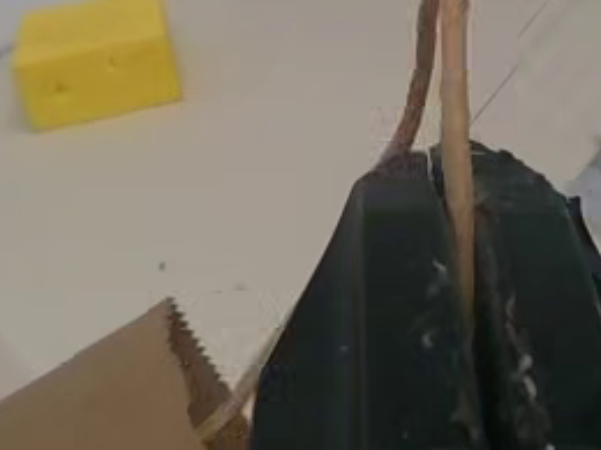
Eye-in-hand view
### Of the two, point (153,63) and point (461,365), which one is farther back?
point (153,63)

### Determine whether point (431,218) is positioned farther from the camera than point (142,91).
Nope

### Point (144,17) — depth (m)? A rough figure will do.
0.61

### Need depth of point (518,15) from the camera. (Unit: m) A rough figure will do.
0.62

### Range to point (153,128) (m)? A rough figure will do.
0.58

